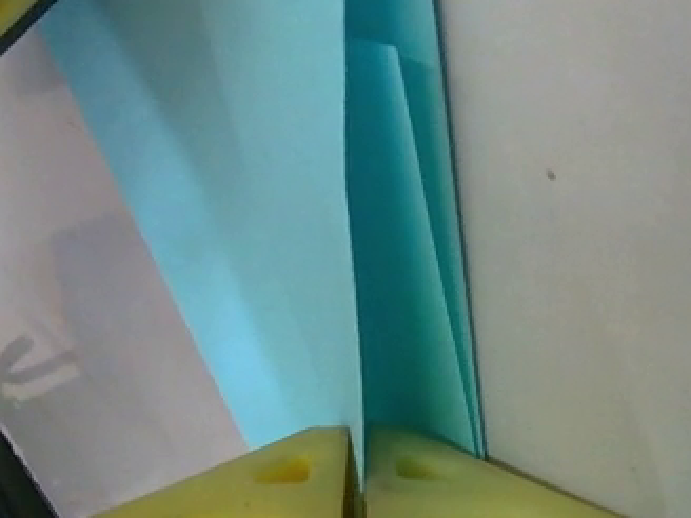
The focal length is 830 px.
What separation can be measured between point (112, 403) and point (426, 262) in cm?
14.3

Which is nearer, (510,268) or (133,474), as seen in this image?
(510,268)

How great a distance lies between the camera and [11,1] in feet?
0.335

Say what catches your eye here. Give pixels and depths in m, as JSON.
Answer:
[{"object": "sheet", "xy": [251, 175], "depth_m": 0.101}]

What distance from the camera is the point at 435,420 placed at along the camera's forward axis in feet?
0.287

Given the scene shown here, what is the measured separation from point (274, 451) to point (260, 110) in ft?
0.122

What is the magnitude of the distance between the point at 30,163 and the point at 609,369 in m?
0.166

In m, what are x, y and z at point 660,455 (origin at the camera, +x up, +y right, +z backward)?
(-0.015, 0.025, -0.066)

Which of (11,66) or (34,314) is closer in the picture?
(11,66)

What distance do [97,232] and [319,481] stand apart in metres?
0.106

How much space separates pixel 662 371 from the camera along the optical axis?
0.207ft

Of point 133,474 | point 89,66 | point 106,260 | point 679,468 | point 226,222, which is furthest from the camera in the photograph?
point 133,474

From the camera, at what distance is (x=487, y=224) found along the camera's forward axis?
73 mm

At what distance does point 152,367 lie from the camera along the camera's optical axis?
16.7 centimetres

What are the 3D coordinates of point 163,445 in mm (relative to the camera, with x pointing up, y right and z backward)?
(-38, -38, -178)

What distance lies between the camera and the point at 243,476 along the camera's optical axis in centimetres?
8.1

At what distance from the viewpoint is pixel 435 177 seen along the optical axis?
0.243 ft

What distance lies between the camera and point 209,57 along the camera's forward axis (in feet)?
0.326
